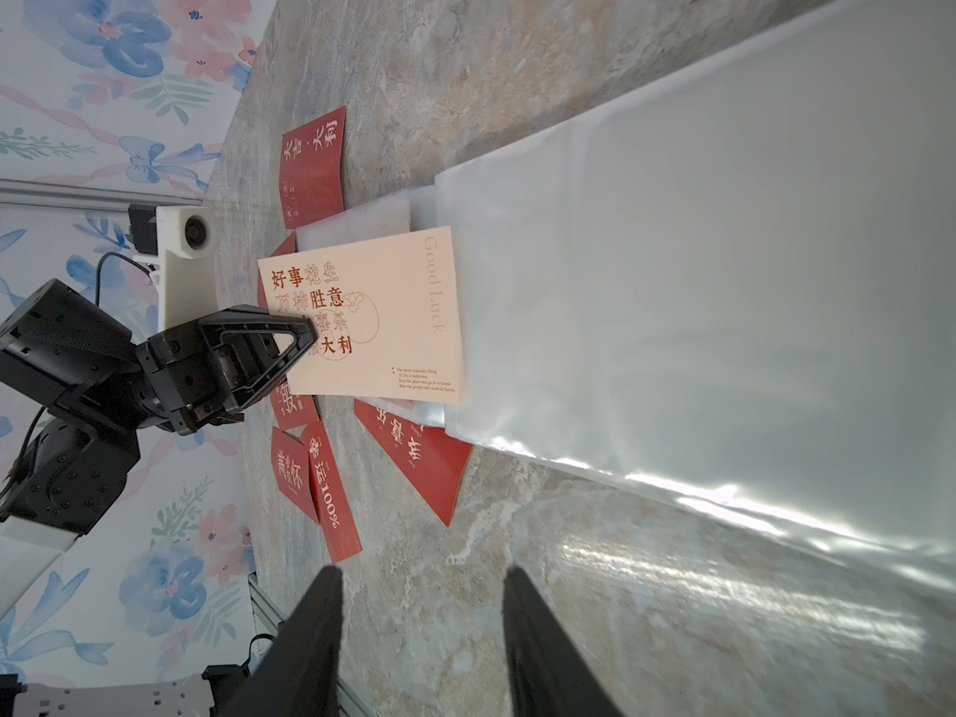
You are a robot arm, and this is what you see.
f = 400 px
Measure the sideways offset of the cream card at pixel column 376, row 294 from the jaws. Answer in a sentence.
Relative to the jaws, the side-to-side position of the cream card at pixel column 376, row 294 is 3.5cm left.
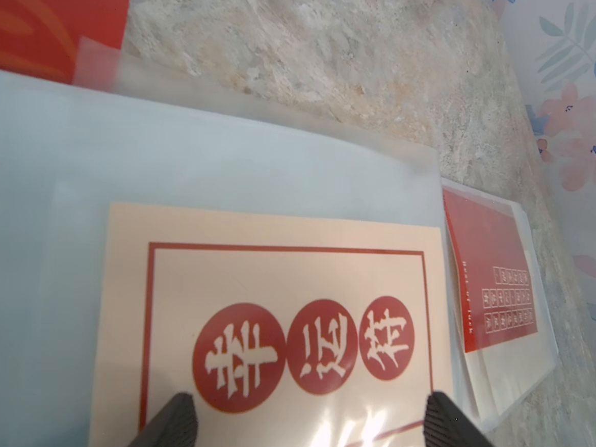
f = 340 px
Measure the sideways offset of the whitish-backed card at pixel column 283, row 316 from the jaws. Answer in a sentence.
Relative to the jaws, the side-to-side position of the whitish-backed card at pixel column 283, row 316 is 1.1cm left.
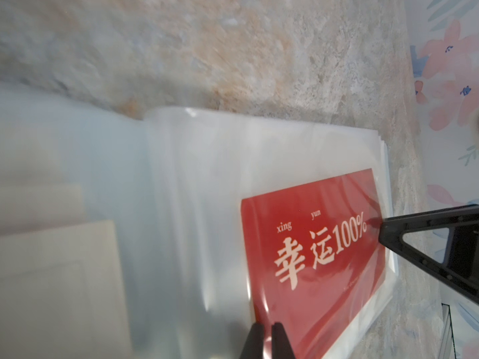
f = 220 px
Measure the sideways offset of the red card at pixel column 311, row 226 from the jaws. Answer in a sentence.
Relative to the jaws, the side-to-side position of the red card at pixel column 311, row 226 is 2.5cm right.
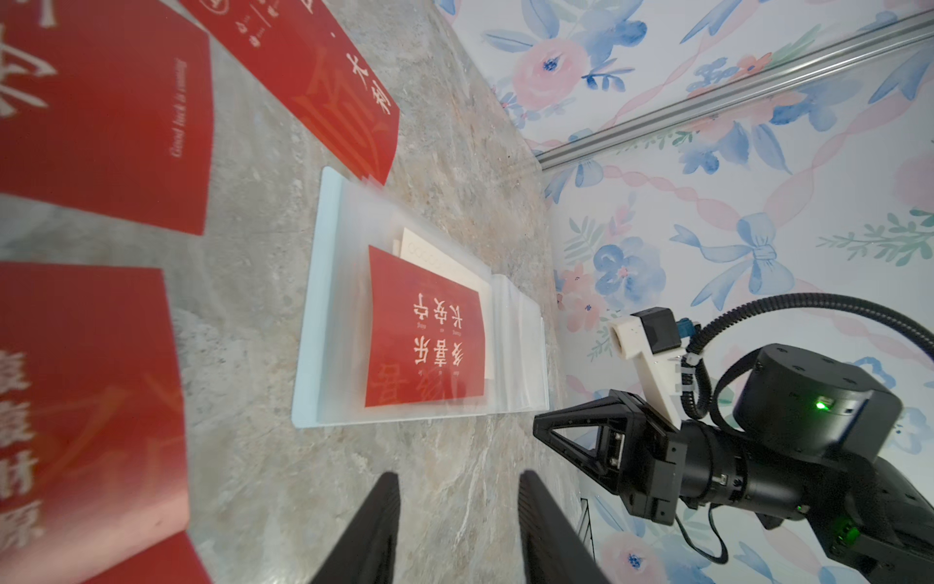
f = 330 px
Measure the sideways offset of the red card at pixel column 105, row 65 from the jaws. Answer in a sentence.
Relative to the jaws, the side-to-side position of the red card at pixel column 105, row 65 is 12.7cm left.
